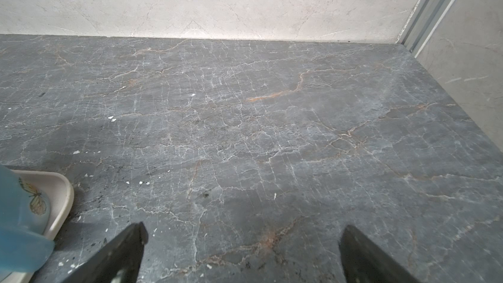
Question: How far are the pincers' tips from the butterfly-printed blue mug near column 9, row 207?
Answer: approx. 18.0 centimeters

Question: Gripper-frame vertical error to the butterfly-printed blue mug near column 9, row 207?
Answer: down 3.4 centimeters

